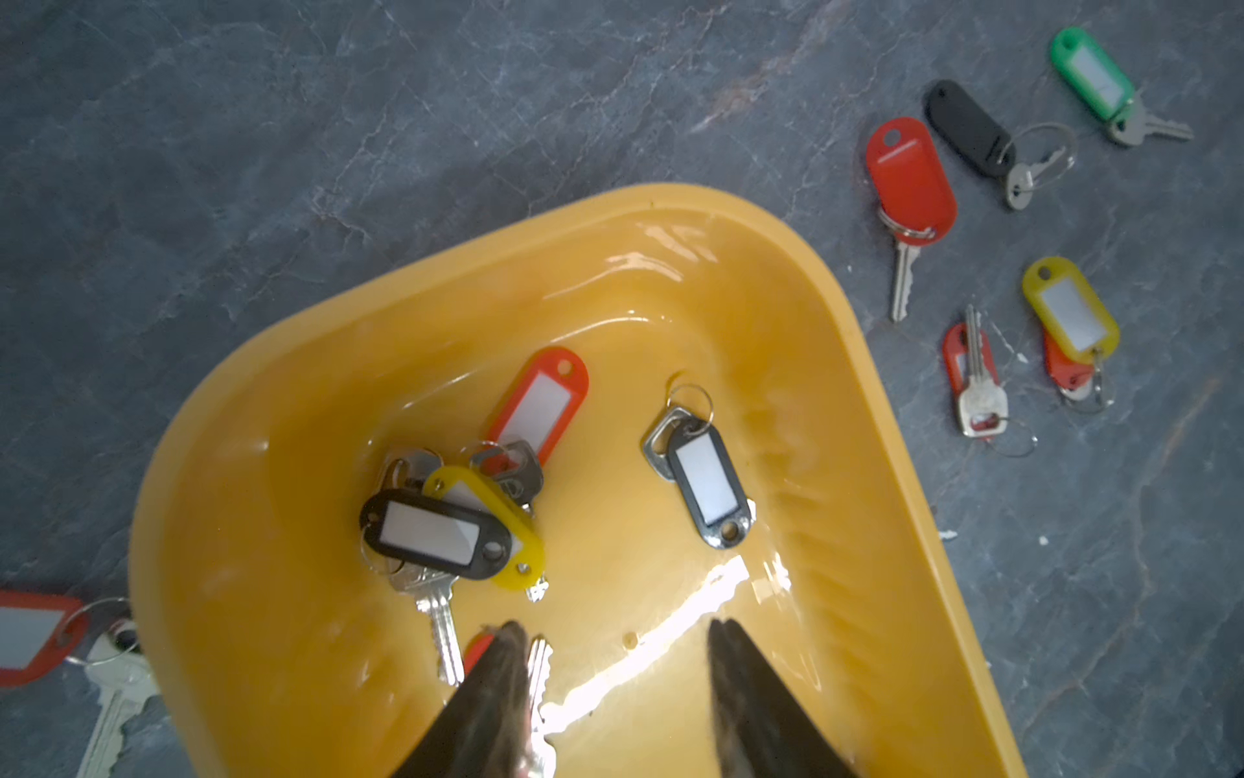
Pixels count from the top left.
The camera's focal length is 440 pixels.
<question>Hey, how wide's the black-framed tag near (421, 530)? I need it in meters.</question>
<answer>0.021 m</answer>
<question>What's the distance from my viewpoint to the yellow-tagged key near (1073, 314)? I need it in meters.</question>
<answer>0.192 m</answer>
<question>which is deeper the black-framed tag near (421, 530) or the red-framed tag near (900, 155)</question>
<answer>the red-framed tag</answer>
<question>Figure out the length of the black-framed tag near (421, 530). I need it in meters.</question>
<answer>0.049 m</answer>
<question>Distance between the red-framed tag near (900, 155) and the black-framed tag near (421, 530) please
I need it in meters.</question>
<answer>0.224 m</answer>
